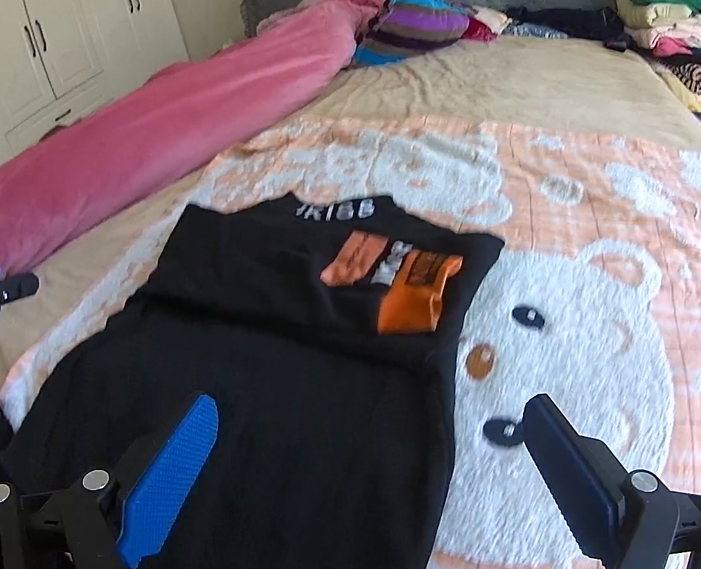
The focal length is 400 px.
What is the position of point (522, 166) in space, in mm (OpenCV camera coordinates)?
(240, -168, 499)

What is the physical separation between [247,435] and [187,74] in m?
0.795

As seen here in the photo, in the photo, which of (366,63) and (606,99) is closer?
(606,99)

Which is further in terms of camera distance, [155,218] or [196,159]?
[196,159]

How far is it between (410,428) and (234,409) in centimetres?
13.8

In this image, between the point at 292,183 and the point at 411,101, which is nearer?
the point at 292,183

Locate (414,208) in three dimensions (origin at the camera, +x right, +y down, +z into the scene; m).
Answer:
(0.077, -0.093, 0.471)

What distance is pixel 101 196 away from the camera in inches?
24.68

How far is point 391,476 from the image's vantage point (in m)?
0.231

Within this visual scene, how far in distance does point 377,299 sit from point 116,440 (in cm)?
26.5

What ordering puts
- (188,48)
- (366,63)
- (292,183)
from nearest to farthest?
(292,183) < (366,63) < (188,48)

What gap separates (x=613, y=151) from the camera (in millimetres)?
508

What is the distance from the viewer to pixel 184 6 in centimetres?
218.8

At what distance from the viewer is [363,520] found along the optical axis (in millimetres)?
215

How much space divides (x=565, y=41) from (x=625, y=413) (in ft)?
5.335

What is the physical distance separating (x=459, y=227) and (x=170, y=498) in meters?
0.399

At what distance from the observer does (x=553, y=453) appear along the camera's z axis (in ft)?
0.274

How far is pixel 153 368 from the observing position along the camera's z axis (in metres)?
0.331

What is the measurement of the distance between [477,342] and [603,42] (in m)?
1.637

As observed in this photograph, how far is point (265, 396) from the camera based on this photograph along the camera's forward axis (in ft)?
0.972

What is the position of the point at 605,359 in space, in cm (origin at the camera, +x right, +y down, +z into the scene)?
(20.5, 6.0, 26.5)

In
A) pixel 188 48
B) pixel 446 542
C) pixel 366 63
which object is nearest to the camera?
pixel 446 542

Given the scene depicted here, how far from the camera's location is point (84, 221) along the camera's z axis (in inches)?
24.52
